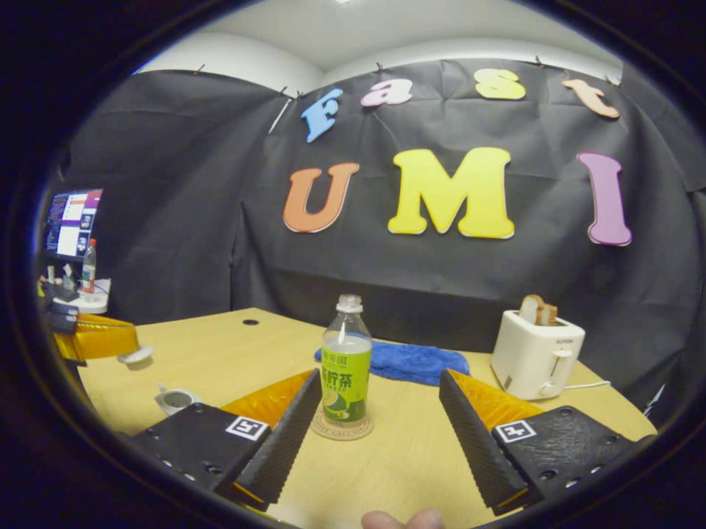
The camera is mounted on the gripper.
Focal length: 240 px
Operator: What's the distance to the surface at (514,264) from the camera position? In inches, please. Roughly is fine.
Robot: Roughly 17 in.
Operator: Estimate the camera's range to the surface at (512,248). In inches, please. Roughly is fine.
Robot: Roughly 17 in.
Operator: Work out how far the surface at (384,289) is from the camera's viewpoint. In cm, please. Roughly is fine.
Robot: Roughly 58 cm.
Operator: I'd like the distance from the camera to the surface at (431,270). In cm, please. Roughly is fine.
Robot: Roughly 53 cm.
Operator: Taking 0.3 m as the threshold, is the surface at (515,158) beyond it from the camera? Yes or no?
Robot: Yes.
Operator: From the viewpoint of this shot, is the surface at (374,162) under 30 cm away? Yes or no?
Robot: No.
